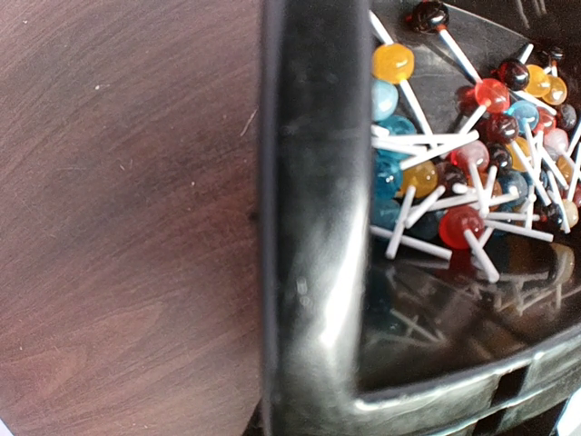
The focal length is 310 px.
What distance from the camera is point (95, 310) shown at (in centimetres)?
16.0

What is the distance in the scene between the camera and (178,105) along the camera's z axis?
15.4cm

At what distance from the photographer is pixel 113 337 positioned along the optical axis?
6.42 inches

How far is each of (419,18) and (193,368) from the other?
217 millimetres

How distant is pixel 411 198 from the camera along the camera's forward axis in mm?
102

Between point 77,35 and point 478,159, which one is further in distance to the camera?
point 77,35

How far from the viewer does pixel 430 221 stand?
105 millimetres

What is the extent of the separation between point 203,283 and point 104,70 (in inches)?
5.75

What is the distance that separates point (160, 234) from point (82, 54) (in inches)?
5.25

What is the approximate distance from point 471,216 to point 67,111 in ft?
0.735

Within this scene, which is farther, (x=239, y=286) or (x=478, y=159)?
(x=239, y=286)

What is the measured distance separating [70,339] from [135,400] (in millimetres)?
62

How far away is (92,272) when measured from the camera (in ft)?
0.517

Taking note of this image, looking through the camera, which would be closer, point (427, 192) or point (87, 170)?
point (427, 192)

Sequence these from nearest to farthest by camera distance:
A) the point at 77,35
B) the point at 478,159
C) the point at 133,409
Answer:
the point at 478,159 < the point at 77,35 < the point at 133,409

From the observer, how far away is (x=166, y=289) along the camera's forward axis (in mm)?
164

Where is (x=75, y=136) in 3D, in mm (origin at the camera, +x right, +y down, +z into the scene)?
(-137, -56, 148)

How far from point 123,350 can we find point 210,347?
60 millimetres

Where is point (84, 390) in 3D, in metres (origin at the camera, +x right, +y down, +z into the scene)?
(-0.156, 0.119, 0.164)

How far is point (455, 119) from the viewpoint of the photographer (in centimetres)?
10.2

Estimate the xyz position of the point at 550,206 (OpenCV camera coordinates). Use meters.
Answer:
(0.111, -0.009, 0.103)

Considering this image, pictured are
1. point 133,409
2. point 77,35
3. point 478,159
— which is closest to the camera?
point 478,159

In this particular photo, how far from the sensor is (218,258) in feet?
0.543
